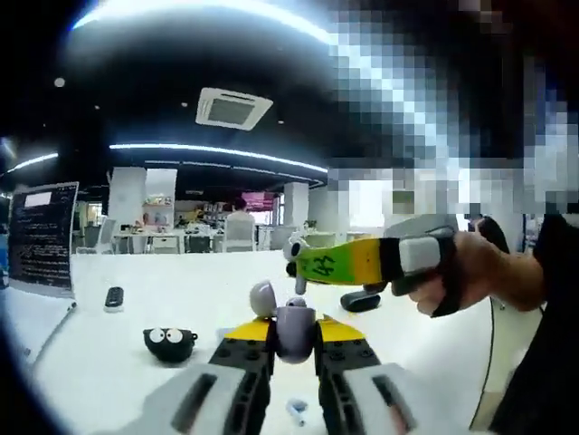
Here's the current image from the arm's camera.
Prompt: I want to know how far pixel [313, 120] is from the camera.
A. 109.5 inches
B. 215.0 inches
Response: A.

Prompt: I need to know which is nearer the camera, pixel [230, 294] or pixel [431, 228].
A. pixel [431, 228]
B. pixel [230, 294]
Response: A.

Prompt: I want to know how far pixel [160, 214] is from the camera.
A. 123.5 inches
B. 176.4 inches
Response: A.

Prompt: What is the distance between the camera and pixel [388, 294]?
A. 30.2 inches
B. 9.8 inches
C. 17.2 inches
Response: C.

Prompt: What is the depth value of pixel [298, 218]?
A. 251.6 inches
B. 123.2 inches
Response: A.

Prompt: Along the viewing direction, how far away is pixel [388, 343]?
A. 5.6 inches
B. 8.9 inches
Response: B.

